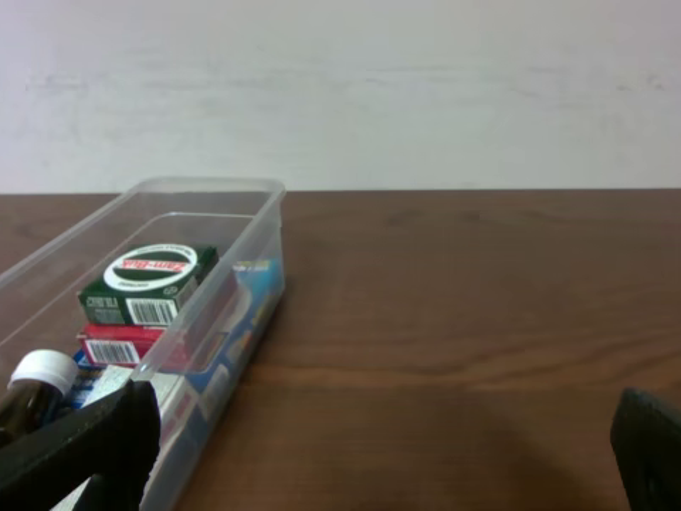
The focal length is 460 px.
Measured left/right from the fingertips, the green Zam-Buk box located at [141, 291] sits 144 millimeters left.
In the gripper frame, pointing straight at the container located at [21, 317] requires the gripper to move down.
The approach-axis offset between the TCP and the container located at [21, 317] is 162 millimeters.
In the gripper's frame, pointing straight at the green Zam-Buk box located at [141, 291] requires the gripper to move down.
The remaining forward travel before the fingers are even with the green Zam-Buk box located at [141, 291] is 163 millimeters.
